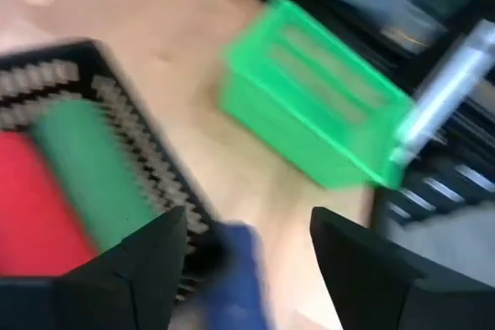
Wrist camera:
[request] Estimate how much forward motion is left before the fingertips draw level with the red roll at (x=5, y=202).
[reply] 3.4 cm.
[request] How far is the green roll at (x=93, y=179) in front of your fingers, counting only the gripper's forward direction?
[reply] 5.8 cm.
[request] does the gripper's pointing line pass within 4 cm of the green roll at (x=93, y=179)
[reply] No.
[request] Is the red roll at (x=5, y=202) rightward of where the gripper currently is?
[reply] No.
